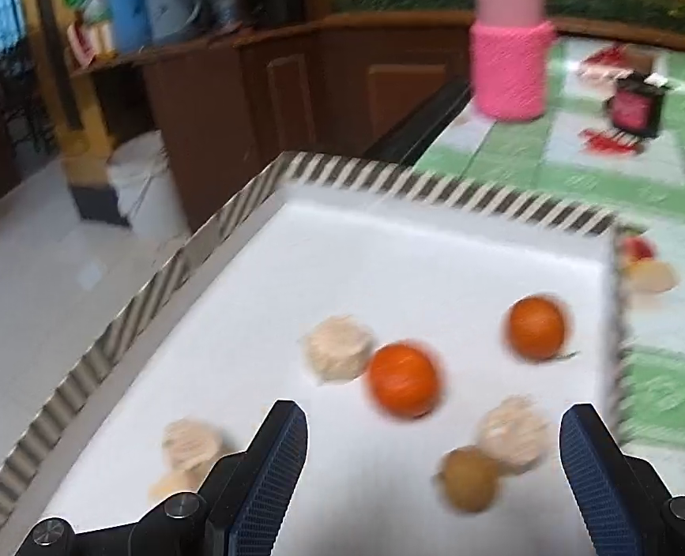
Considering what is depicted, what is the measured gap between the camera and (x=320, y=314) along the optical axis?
0.256 m

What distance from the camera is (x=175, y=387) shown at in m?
0.225

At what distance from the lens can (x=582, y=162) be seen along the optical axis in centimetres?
37.9

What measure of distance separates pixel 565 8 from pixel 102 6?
1.487m

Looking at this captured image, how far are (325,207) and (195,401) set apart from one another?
0.534ft

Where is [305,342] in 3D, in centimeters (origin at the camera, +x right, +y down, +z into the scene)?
(-1.8, 2.9, 22.5)

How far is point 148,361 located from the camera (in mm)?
237

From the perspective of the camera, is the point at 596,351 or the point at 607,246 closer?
the point at 596,351

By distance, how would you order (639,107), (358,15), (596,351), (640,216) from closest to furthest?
1. (596,351)
2. (640,216)
3. (639,107)
4. (358,15)

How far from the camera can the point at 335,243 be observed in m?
0.302

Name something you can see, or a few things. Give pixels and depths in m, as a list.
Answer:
- white tray (438, 197): 0.294 m

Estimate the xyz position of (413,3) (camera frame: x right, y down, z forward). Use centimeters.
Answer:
(16.5, -75.9, 118.6)

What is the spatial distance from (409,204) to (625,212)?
16.3 centimetres

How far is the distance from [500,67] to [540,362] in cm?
33.0

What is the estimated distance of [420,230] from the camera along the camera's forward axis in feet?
0.998

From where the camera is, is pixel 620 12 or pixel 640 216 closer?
pixel 640 216

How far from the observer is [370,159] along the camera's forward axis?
416 millimetres

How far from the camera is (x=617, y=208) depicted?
0.317m
